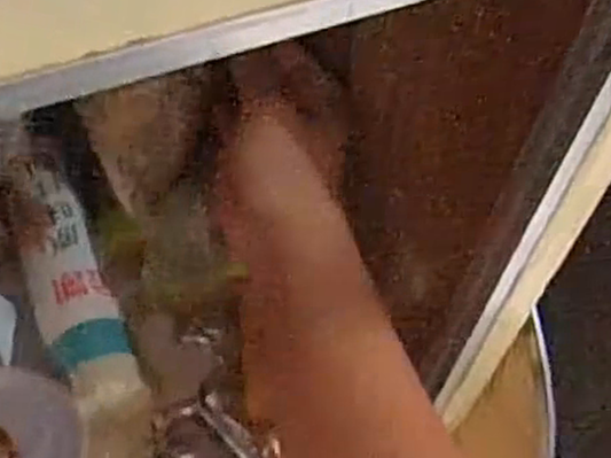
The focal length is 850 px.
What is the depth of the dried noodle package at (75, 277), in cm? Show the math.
Endpoints: (24, 157), (110, 409)
True size ≈ 15.5 cm
Size in the image = √((110 − 24)² + (409 − 157)²) = 266 px
Distance = focal length × true size ÷ size in the image = 850 × 15.5 ÷ 266 = 49.5 cm
